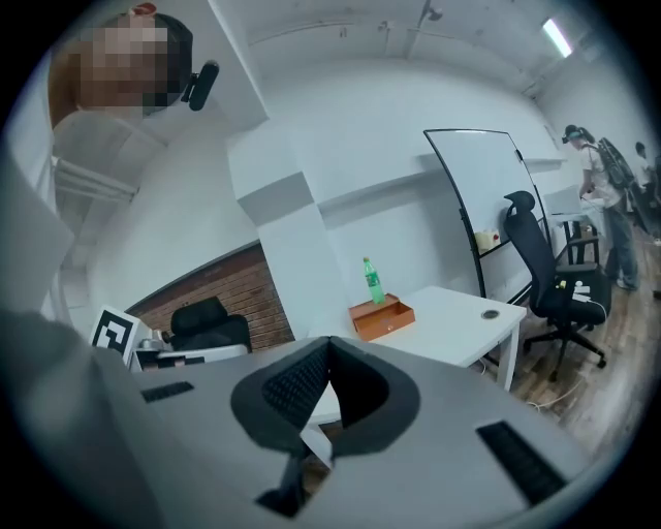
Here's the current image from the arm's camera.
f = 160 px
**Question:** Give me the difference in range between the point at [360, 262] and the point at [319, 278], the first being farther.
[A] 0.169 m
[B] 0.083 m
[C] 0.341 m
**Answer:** A

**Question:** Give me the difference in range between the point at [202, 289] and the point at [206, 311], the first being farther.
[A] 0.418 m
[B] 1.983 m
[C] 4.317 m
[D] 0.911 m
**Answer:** A

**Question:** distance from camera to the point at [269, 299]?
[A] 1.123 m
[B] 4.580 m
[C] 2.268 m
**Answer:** A

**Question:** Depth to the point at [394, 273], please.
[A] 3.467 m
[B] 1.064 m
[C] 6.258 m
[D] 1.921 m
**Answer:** B

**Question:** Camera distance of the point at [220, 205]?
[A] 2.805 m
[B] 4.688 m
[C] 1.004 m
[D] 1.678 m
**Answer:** C

